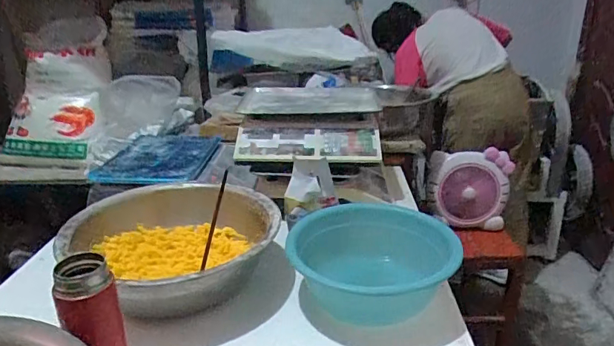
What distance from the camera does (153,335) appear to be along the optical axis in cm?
70.9

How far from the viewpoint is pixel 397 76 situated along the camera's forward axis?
266.9 centimetres

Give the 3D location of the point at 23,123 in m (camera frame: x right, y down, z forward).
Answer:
(-1.176, -0.204, 1.913)

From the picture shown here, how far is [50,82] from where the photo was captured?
73.70 inches

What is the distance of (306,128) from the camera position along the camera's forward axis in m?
1.042

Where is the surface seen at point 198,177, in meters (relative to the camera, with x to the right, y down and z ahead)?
(-0.246, 0.011, 1.043)

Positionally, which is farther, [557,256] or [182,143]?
[557,256]

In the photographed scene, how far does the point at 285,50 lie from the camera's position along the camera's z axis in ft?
5.895

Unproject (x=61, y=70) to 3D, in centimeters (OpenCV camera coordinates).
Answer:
(-99.6, -41.6, 186.9)

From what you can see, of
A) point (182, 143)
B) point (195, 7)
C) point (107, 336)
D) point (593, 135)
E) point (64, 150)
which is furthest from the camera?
point (593, 135)

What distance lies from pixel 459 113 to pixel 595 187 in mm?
1086

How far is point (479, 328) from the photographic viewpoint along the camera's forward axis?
166.8cm

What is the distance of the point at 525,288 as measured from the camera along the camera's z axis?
6.920 ft

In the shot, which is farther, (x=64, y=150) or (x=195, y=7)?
(x=195, y=7)

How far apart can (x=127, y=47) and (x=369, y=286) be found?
184.6cm

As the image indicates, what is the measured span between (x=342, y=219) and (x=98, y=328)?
0.451 metres

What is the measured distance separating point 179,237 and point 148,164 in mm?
239

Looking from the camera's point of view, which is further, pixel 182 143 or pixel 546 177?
pixel 546 177

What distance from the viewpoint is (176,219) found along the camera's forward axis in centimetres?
98.2

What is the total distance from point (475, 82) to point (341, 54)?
1.732ft

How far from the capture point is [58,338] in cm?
48.9

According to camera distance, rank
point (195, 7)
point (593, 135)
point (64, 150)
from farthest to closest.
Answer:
point (593, 135) → point (195, 7) → point (64, 150)

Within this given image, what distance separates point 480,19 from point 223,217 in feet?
5.560
